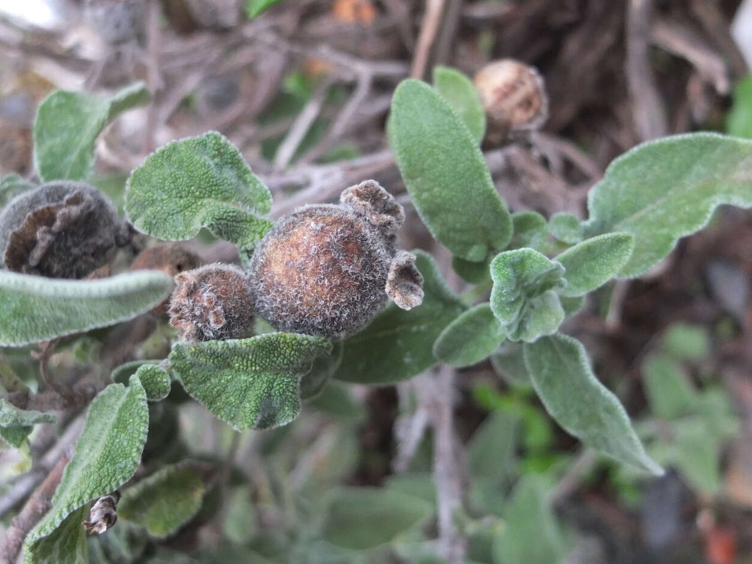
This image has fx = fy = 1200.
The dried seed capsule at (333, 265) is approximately 18 mm in width.
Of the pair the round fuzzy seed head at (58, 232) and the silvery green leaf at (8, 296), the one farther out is the round fuzzy seed head.
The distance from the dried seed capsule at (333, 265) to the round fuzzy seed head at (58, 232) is 42 mm.
